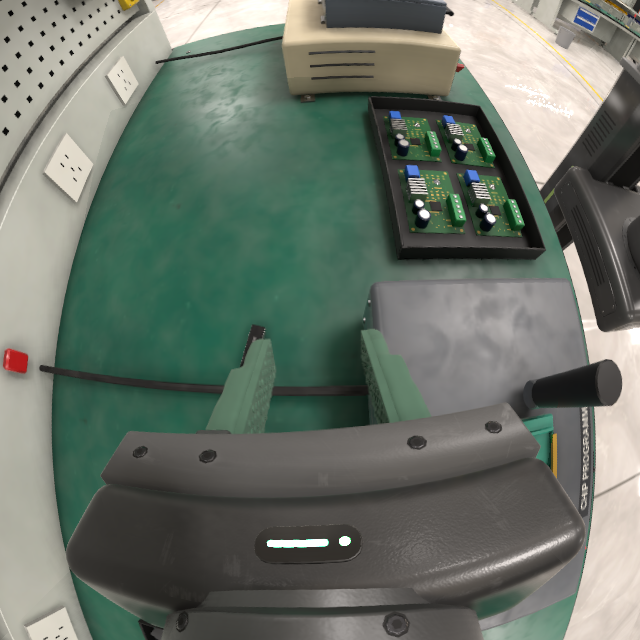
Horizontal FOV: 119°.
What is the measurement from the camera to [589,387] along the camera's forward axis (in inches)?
4.64

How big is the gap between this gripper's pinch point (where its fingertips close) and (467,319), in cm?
12.8

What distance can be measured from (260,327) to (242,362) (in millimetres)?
40

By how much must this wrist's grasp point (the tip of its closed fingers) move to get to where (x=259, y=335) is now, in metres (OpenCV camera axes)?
(-0.060, -0.001, 0.148)

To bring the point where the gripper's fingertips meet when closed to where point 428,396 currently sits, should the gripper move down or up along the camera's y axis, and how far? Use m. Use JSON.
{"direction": "down", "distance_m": 0.038}

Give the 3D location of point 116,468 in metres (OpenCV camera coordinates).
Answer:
(-0.053, 0.038, 0.062)

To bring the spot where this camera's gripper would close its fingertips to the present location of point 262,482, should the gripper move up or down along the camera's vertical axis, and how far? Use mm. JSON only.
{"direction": "down", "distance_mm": 19}

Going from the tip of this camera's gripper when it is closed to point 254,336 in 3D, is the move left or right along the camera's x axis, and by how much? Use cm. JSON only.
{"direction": "left", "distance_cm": 6.5}

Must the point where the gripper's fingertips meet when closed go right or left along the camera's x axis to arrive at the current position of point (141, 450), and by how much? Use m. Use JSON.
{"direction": "left", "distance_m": 0.046}

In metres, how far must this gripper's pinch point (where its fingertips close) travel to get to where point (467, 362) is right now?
0.121

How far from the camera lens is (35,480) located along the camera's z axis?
9.59 inches

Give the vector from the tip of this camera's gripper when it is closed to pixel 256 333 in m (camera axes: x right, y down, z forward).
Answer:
(-0.063, -0.003, 0.148)

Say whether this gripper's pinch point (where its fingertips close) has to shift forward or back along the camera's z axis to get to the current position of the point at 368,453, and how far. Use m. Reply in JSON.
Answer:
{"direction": "back", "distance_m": 0.098}

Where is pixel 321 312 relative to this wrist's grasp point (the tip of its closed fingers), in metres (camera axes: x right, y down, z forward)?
(0.003, -0.024, 0.159)

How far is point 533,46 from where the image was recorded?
1.852 meters

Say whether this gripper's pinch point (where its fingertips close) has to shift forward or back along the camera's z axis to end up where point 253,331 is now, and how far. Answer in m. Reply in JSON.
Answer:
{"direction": "forward", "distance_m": 0.149}

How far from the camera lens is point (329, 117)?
0.409m

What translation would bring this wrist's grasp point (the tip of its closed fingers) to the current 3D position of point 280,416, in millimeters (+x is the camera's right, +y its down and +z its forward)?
(-38, 79, 132)
